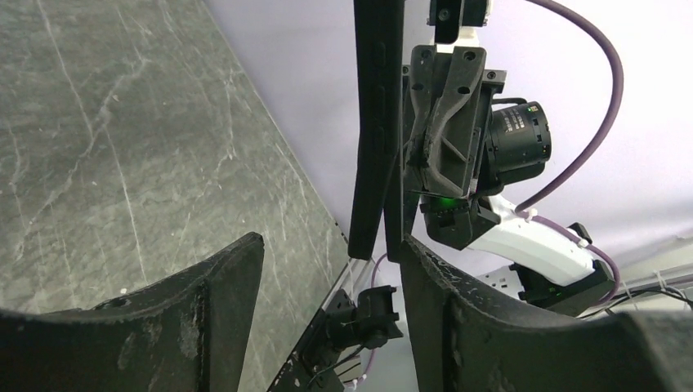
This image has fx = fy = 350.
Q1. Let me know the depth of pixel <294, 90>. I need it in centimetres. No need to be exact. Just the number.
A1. 82

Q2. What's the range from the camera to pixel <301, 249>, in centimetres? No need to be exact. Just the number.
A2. 69

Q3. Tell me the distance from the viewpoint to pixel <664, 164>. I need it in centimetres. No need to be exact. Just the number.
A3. 67

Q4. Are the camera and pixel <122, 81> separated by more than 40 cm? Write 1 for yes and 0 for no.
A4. 1

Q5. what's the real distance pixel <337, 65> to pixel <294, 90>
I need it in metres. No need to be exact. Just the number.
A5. 0.12

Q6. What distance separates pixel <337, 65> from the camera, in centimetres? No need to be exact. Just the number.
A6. 77

